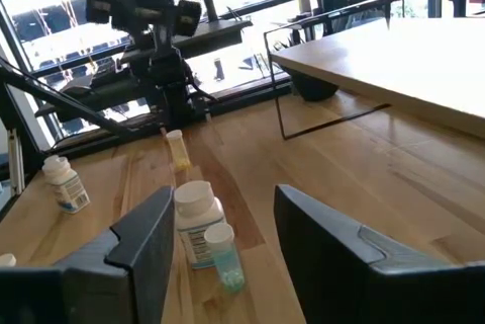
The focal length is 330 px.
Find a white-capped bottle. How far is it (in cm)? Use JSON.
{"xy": [63, 178], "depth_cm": 50.2}
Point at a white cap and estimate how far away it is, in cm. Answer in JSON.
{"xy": [219, 234], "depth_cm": 29.3}
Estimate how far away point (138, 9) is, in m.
0.511
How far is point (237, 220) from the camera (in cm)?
39.9
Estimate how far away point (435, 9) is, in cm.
314.4
